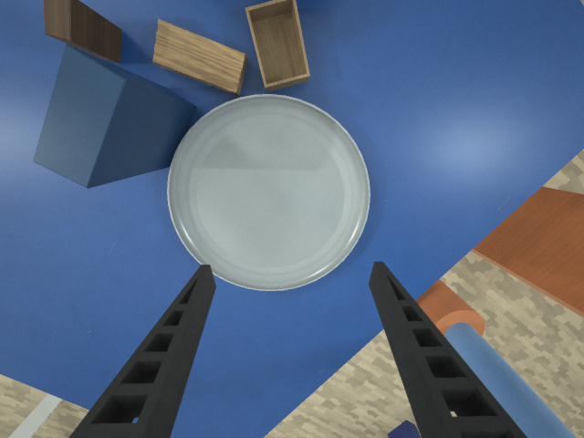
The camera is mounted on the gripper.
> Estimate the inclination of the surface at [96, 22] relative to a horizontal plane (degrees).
90 degrees
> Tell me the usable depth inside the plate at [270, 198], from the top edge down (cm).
2 centimetres
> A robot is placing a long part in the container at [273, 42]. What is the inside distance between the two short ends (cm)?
7 centimetres
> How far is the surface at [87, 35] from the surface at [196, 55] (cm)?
9 centimetres
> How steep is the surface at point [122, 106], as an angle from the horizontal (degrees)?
89 degrees
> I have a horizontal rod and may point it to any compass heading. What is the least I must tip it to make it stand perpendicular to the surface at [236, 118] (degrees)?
69 degrees
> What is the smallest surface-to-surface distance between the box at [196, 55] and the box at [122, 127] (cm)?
2 centimetres
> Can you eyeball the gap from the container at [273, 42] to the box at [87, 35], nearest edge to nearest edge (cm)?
14 centimetres
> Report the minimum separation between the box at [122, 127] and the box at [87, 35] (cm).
5 centimetres
